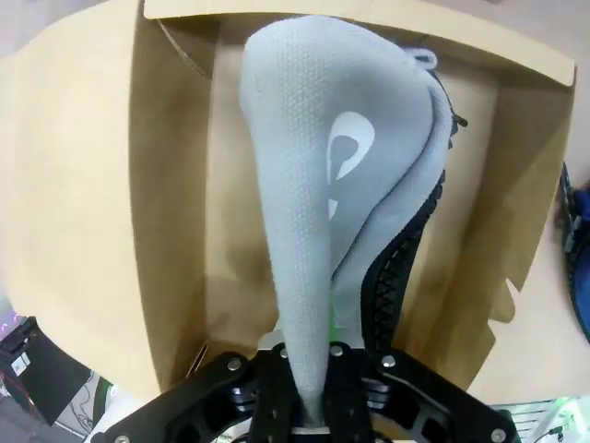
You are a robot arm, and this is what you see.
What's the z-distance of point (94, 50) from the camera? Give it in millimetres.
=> Around 120 millimetres
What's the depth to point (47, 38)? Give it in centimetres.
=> Around 12.8 centimetres
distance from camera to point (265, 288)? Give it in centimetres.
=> Around 23.9 centimetres
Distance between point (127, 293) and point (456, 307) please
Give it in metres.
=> Around 0.204 metres
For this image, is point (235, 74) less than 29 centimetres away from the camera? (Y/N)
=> Y
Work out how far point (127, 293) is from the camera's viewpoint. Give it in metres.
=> Around 0.158 metres
